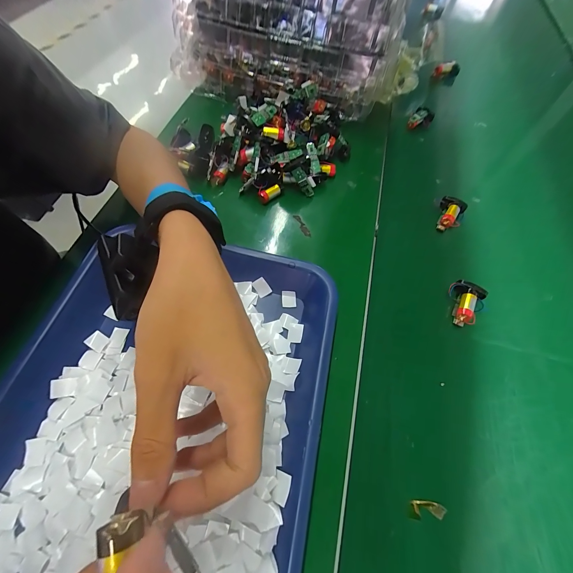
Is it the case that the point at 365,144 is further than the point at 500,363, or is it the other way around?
the point at 365,144

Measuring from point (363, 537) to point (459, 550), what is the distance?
7.7 cm

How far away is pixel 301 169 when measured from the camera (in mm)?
354

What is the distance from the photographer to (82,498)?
0.682 feet

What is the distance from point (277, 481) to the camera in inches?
8.50

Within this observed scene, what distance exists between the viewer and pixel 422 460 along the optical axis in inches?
9.76

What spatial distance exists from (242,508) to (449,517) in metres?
0.171

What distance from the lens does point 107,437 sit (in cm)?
22.6

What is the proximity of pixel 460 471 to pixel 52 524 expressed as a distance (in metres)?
0.325

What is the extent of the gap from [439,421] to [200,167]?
0.400 metres

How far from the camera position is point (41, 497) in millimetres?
206

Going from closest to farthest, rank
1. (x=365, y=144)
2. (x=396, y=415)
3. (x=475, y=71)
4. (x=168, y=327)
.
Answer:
(x=168, y=327), (x=396, y=415), (x=365, y=144), (x=475, y=71)

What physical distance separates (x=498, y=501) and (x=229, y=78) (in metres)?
0.611

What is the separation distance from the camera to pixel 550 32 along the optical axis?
741mm

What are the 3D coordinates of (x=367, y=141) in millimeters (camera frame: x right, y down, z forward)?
(135, -242, 463)

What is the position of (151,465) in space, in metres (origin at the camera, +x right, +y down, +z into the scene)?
(-0.061, 0.081, 0.126)

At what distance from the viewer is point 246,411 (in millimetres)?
132

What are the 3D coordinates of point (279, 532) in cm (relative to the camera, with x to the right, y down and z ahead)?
(-0.5, 17.4, 19.7)

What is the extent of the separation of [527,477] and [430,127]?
520mm

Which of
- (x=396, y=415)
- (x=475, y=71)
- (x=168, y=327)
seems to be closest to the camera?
(x=168, y=327)

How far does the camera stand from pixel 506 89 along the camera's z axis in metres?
0.683

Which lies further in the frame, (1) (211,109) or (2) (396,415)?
(1) (211,109)

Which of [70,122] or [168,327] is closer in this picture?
[168,327]
